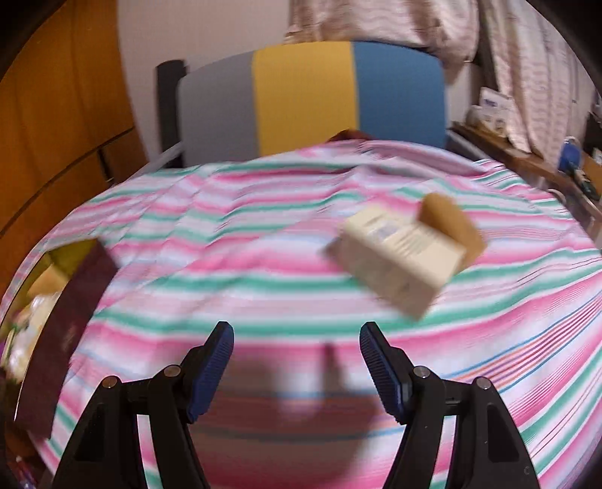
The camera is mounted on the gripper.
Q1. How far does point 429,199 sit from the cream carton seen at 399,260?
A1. About 9.8cm

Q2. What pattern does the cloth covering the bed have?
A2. The cloth has wavy stripes in pink, green and white, with some thinner blue lines.

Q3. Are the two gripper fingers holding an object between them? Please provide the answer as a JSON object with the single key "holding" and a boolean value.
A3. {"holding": false}

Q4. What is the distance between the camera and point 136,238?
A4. About 28.3cm

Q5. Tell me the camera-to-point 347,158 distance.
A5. About 35.4cm

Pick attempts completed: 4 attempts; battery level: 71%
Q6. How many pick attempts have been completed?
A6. 4 attempts

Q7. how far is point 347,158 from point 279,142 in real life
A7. About 53.7cm

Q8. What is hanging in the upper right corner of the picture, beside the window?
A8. A curtain.

